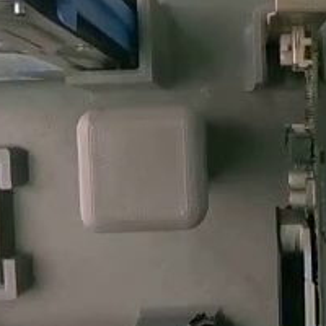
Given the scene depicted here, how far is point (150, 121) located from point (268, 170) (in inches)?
5.75

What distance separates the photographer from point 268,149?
0.936ft

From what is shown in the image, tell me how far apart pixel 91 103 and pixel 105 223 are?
0.484ft

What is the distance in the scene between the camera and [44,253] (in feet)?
0.98

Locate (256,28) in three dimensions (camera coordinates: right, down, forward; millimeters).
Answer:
(38, -54, 256)

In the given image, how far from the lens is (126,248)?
0.29 m

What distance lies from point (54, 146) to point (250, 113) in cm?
8.8

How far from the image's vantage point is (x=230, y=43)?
0.938ft

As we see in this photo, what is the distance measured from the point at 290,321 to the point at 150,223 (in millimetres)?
86

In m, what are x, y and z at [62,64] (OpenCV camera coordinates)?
(-0.035, -0.035, 0.236)

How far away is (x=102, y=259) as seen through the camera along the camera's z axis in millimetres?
296

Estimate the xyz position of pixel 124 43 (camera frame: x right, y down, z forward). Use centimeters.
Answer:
(-1.3, -4.4, 24.1)

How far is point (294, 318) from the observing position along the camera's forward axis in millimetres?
212

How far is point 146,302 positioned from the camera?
294mm

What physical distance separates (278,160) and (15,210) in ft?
0.39

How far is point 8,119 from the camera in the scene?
29.7 centimetres

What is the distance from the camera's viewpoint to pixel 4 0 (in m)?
0.14

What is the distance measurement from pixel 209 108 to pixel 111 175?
14.3 cm
